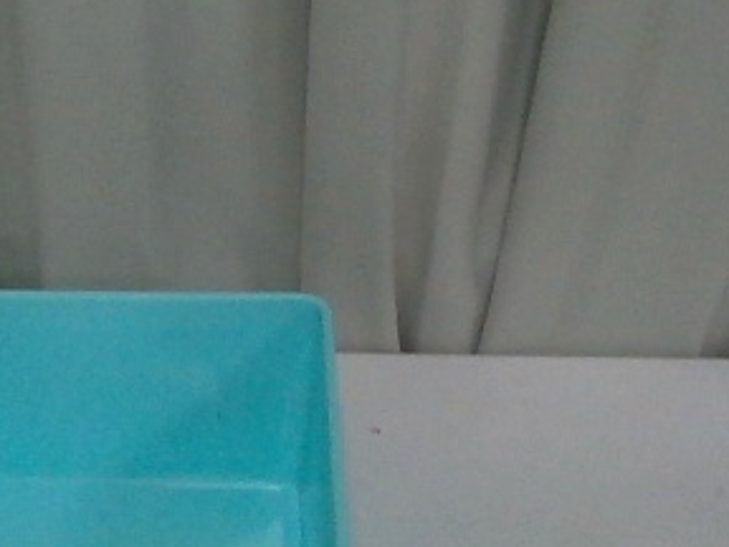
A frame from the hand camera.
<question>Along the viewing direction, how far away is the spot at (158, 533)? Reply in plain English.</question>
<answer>Roughly 44.4 cm from the viewpoint.</answer>
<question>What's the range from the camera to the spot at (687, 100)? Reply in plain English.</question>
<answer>50.7 cm, roughly.</answer>
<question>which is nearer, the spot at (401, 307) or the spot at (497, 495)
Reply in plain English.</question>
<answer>The spot at (497, 495), I think.</answer>
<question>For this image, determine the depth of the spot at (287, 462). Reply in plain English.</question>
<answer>Close to 47.2 cm.</answer>
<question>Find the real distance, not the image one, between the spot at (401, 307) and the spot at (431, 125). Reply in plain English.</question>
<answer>Around 11.6 cm, point to point.</answer>
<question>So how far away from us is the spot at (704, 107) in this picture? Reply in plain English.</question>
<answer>Estimated at 50.9 cm.</answer>
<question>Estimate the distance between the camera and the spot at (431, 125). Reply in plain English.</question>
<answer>I'd say 50.2 cm.</answer>
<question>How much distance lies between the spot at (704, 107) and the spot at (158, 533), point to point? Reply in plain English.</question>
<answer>They're about 32.9 cm apart.</answer>
